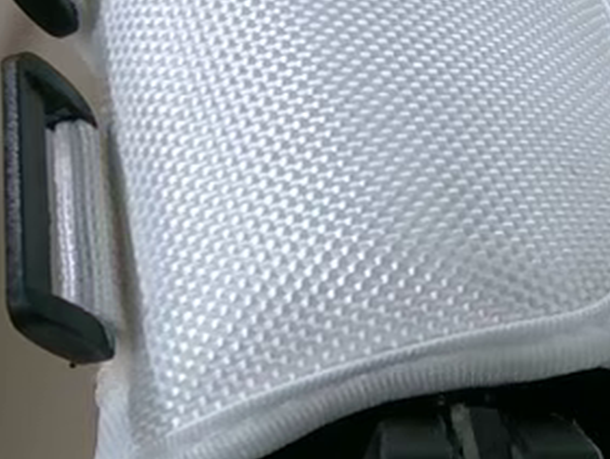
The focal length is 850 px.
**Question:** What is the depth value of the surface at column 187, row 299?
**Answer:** 9.3 centimeters.

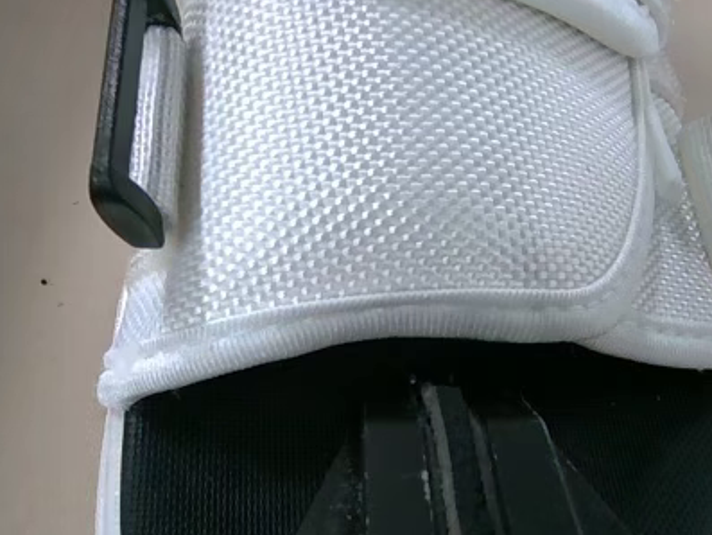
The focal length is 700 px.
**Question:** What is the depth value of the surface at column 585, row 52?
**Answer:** 11.1 centimeters.

